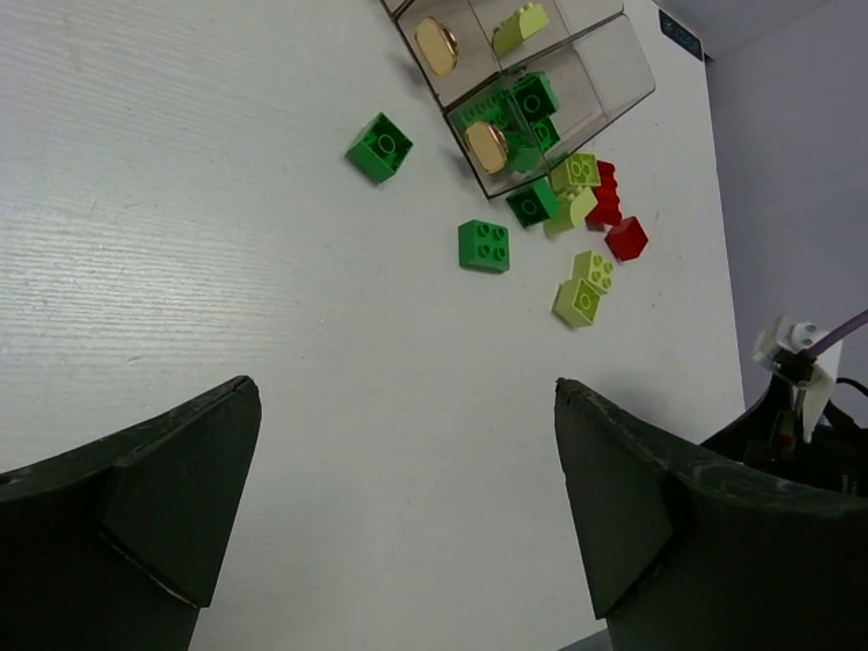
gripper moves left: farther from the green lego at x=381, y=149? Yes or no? No
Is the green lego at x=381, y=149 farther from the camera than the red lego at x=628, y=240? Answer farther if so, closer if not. Closer
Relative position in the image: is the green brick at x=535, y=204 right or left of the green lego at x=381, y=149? Right
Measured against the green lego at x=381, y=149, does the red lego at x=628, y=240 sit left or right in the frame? Right
